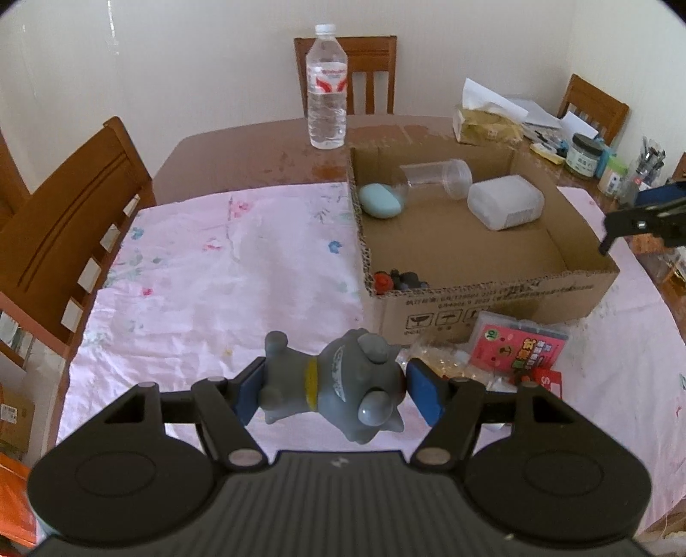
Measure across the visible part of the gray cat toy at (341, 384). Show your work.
Physical span ~ 6.2 cm
Edge pixels: (265, 381), (405, 388)
Span in pixels = sqrt((405 - 265)**2 + (388 - 381)**2) = 140 px
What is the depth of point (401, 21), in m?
0.896
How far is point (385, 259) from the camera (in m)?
0.320
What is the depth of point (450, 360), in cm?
24.3
